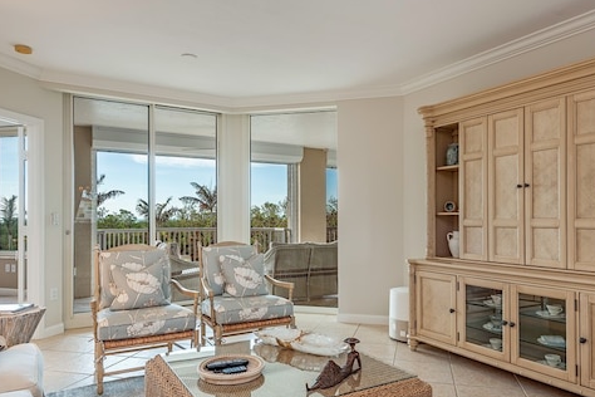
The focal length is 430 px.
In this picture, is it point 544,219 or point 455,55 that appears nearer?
point 544,219

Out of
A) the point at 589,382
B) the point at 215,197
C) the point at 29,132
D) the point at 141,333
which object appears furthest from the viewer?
the point at 215,197

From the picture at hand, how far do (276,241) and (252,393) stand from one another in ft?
12.5

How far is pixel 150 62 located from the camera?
4.14 meters

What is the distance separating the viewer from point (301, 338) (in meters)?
2.52

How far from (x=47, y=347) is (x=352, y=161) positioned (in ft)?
11.7

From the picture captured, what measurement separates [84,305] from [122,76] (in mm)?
2510

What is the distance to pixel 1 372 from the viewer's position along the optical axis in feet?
6.70

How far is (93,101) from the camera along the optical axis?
4.94 meters

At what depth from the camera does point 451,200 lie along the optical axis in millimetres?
4042

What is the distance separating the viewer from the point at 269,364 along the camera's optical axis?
220 centimetres

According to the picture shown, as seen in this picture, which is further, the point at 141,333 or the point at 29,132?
the point at 29,132

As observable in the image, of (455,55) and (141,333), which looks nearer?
(141,333)

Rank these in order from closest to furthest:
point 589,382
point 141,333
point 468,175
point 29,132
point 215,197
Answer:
1. point 589,382
2. point 141,333
3. point 468,175
4. point 29,132
5. point 215,197

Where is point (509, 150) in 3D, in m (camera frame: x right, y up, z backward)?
(1.59, 0.36, -3.24)

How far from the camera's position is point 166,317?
124 inches

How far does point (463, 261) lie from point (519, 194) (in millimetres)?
723

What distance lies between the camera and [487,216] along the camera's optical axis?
3.38 meters

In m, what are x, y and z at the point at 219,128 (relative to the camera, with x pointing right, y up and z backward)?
(-1.00, 0.88, -5.64)

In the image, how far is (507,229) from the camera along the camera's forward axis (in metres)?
3.24

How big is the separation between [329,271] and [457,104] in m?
2.68

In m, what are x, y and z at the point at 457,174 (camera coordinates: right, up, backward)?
(1.49, 0.22, -4.03)

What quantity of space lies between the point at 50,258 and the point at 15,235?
9.97ft
